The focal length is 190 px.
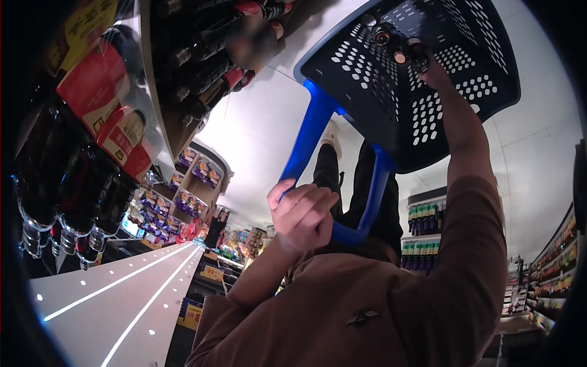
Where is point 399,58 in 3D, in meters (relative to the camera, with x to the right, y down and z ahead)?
(0.297, -0.391, 0.409)

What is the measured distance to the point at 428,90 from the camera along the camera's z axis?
1.497 ft

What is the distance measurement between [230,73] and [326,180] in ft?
1.95

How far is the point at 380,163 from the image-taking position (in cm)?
40.4

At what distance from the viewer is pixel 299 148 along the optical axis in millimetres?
287

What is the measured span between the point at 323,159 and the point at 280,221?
2.654 ft

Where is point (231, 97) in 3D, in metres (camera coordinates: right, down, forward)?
(-0.574, -0.749, 1.351)

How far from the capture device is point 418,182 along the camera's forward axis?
1496mm

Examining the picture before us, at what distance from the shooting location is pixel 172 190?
2297 millimetres

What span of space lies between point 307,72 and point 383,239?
1.460 ft

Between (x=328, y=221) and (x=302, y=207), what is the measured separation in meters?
0.06

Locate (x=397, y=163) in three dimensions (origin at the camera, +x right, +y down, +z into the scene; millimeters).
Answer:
(260, -67, 454)

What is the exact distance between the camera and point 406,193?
182.1 centimetres

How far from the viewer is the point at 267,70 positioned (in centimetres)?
100.5

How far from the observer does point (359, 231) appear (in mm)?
361

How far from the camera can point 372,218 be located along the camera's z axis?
37.3cm
